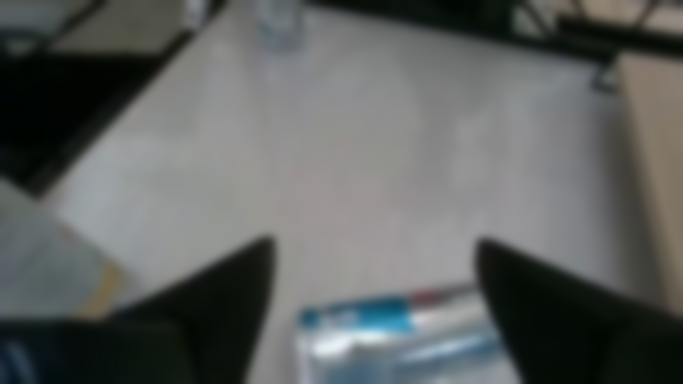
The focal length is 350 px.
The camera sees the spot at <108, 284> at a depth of 8.5 in.
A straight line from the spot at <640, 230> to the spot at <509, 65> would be 9.3 in long.
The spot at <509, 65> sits 16.8 in from the camera.
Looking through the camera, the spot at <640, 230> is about 12.1 in away.
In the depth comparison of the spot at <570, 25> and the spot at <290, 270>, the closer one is the spot at <290, 270>.
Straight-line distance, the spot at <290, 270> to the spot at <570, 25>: 18.3 in.
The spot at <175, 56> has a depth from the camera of 16.4 in.
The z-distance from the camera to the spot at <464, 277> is 11.0 in.
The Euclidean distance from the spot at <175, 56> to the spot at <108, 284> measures 12.2 in.
